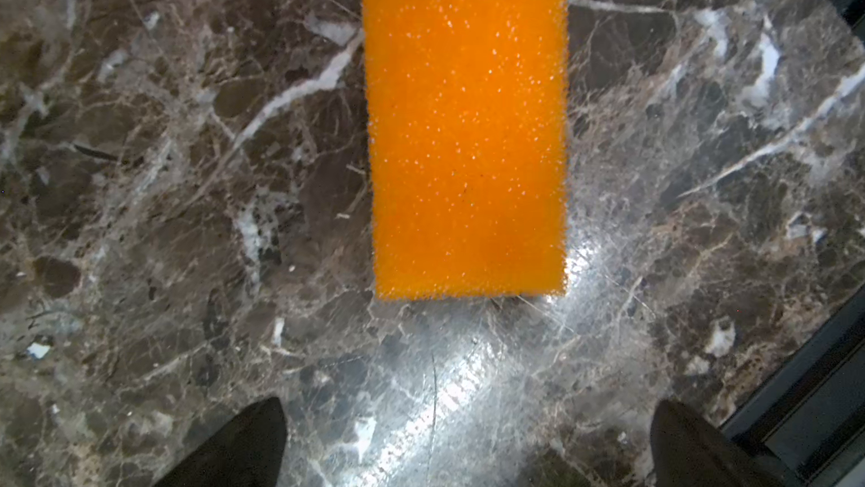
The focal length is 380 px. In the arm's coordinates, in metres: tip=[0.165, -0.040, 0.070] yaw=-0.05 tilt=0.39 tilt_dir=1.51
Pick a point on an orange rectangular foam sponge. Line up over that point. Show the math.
Orange rectangular foam sponge: at (464, 2)
Spot straight below the gripper: (460, 321)
Gap right in the picture: about 0.001 m
Gap up in the picture: about 0.110 m
Picture right, in the arm's axes = (cos(yaw), sin(yaw)) = (cos(-0.05), sin(-0.05)) = (0.999, -0.050)
Picture up, in the arm's axes = (-sin(yaw), cos(yaw)) = (0.050, 0.999)
Move = gap right * picture right + gap up * picture up = 0.001 * (0.999, -0.050) + 0.110 * (0.050, 0.999) = (0.006, 0.110) m
New position = tip + move = (0.165, -0.040) + (0.006, 0.110) = (0.171, 0.070) m
Distance to move = sqrt(0.006^2 + 0.110^2) = 0.110 m
Lined up already (within 0.02 m)? 0.110 >= 0.02, so no
